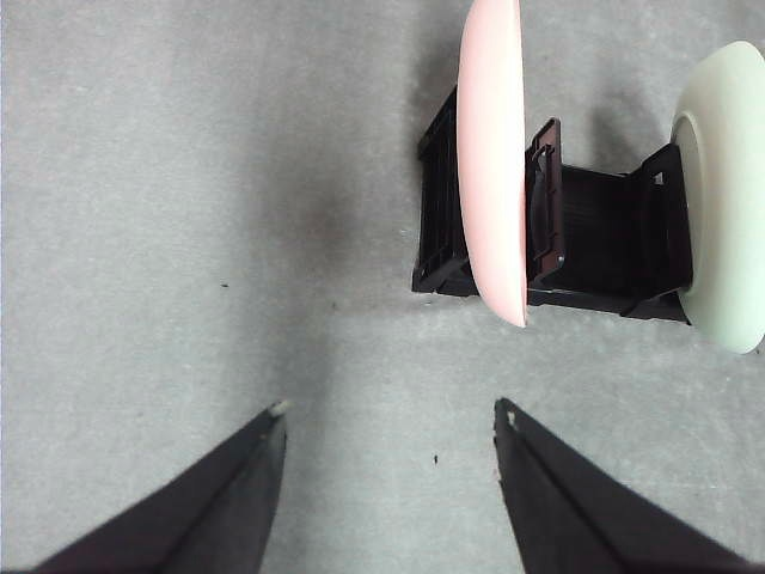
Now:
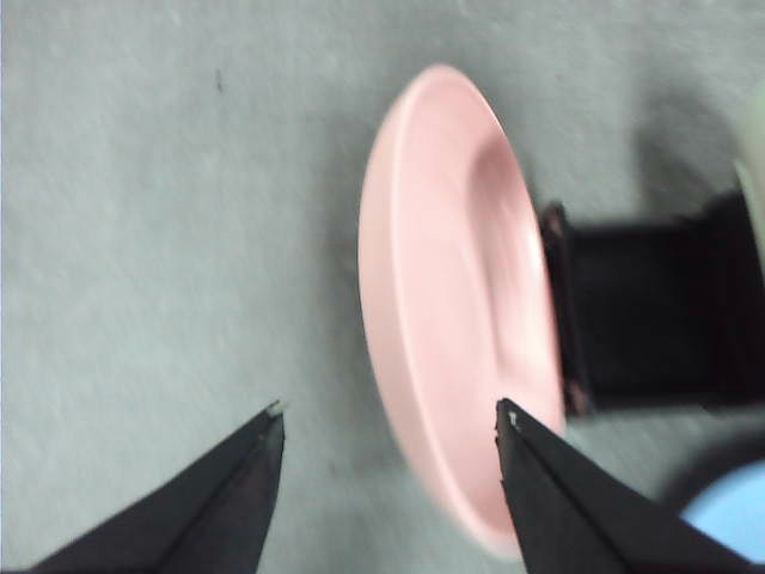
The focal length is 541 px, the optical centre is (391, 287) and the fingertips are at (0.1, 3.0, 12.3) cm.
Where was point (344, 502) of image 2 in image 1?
[339, 335]
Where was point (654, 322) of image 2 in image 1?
[594, 243]
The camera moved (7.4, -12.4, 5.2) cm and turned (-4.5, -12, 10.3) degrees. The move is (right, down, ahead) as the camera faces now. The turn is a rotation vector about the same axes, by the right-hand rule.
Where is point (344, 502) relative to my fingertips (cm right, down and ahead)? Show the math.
Match in image 1: (339, 335)
Lens distortion: small
With the camera's turn undone = (339, 335) rotated by (4.5, 12, -10.3) degrees = (458, 291)
Disparity in y = 291 - 502 = -211 px
Pixels from centre = 291 - 287 = 4 px
Depth = (focal length * move down - pixels from centre * move ahead) / disparity = (541 * (-12.4) - 4 * 5.2) / (-211) = (-6708.4 - 20.8) / (-211) = -6729.2 / (-211) = 31.9 cm
Right of the camera = (x - centre x) * depth / focal length = (344 - 391) * 31.9 / 541 = -2.8 cm
Down from the camera = (y - centre y) * depth / focal length = (502 - 287) * 31.9 / 541 = 12.7 cm
Offset = (right, down, depth) - fingertips = (-2.8, 12.7, 31.9) - (0.1, 3.0, 12.3) = (-2.9, 9.7, 19.6) cm
Between the fingers? no
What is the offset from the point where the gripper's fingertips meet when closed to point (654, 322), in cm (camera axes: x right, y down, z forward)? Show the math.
Match in image 1: (594, 243)
Lens distortion: small
With the camera's turn undone = (594, 243) rotated by (4.5, 12, -10.3) degrees = (723, 142)
Disparity in y = 142 - 322 = -180 px
Pixels from centre = 142 - 287 = -145 px
Depth = (focal length * move down - pixels from centre * move ahead) / disparity = (541 * (-12.4) - (-145) * 5.2) / (-180) = (-6708.4 - (-754)) / (-180) = -5954.4 / (-180) = 33.1 cm
Right of the camera = (x - centre x) * depth / focal length = (654 - 391) * 33.1 / 541 = 16.1 cm
Down from the camera = (y - centre y) * depth / focal length = (322 - 287) * 33.1 / 541 = 2.1 cm
Offset = (right, down, depth) - fingertips = (16.1, 2.1, 33.1) - (0.1, 3.0, 12.3) = (16.0, -0.9, 20.8) cm
Between the fingers? no
